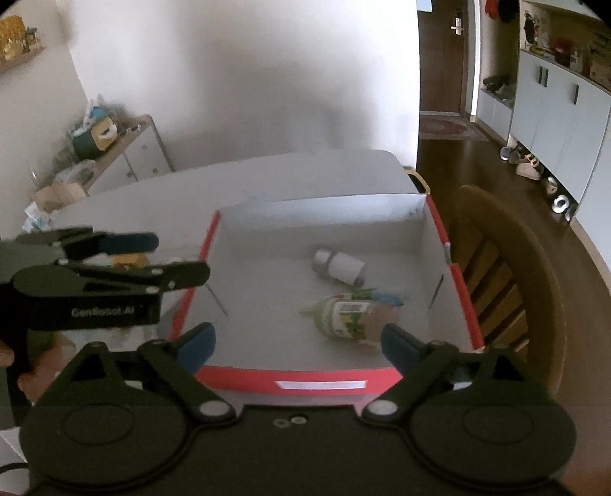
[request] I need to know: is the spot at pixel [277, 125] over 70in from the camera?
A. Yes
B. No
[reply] B.
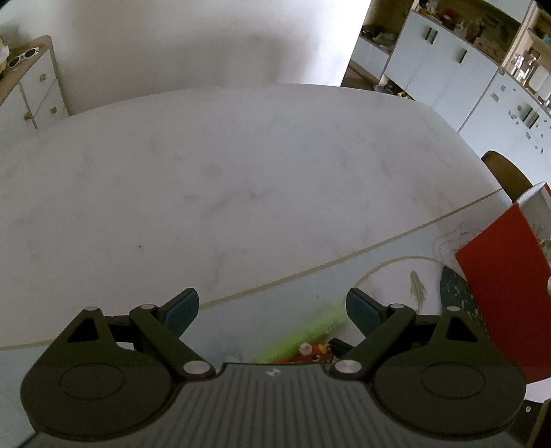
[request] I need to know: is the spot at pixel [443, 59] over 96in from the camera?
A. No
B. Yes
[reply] A.
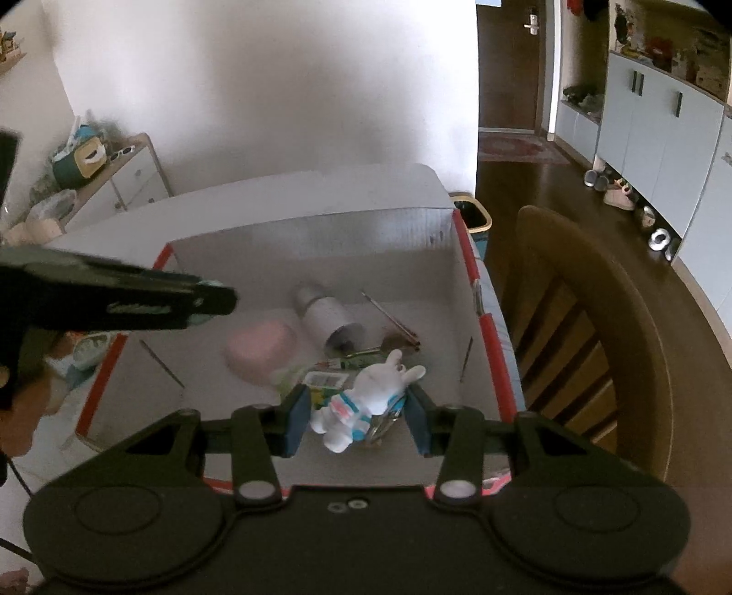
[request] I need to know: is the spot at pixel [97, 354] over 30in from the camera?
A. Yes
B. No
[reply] B.
